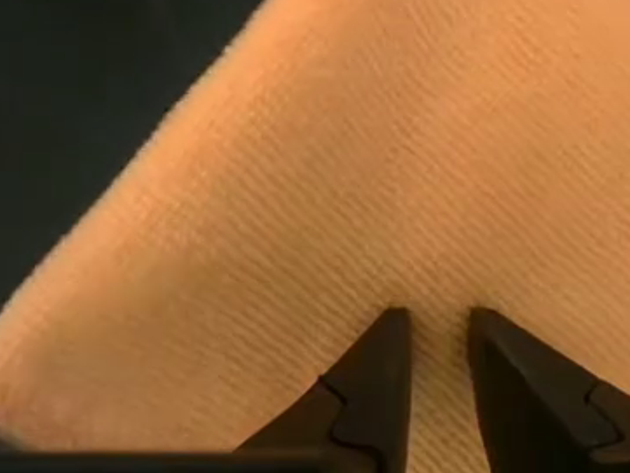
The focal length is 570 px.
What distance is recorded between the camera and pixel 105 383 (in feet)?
0.337

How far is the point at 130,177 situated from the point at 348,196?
38 mm

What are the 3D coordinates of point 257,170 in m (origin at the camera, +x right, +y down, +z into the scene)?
(-0.010, -0.012, 0.101)

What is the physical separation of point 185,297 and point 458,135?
0.187 feet

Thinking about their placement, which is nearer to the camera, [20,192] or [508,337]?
[508,337]

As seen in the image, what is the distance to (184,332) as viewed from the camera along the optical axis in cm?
10.3

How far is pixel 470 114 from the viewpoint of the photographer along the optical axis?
103 mm

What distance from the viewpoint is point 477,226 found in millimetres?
103

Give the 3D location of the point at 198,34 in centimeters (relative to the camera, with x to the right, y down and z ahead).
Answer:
(-2.1, -3.7, 10.6)

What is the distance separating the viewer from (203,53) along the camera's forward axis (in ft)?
0.348

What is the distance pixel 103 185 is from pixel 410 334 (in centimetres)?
6.2

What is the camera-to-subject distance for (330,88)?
0.102 metres

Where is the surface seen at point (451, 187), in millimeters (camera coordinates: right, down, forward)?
(25, -9, 103)

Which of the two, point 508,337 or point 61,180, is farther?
point 61,180

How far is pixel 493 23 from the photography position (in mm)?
103

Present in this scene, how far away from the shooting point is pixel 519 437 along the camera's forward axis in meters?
0.074

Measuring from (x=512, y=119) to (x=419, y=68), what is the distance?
20 mm

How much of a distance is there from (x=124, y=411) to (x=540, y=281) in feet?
0.261

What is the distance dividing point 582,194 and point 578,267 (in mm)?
14

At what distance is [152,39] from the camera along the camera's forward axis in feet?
0.350
